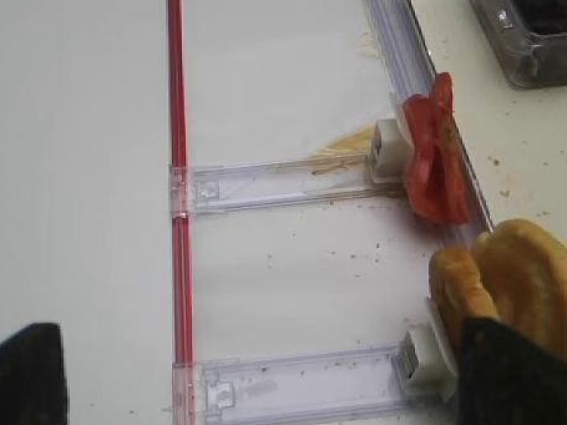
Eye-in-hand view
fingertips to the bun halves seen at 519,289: 20 centimeters
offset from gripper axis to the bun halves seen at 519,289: 12 centimeters right, 6 centimeters down
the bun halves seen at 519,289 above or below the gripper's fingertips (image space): above
